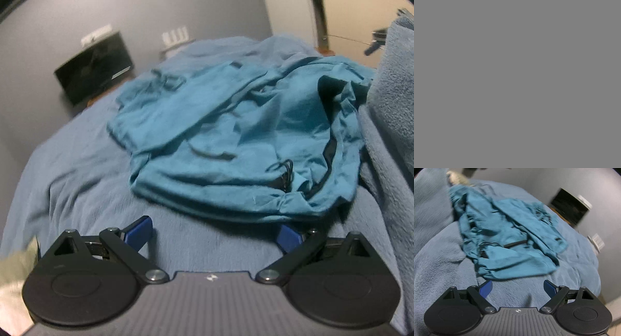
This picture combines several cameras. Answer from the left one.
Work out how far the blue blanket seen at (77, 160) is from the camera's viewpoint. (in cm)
51.9 cm
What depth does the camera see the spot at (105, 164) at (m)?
0.452 m
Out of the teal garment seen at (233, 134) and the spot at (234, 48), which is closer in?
the teal garment seen at (233, 134)
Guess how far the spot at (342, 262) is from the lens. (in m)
0.056 m
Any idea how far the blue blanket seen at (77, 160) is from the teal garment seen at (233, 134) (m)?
0.496 m
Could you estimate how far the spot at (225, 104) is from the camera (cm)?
54.2 cm
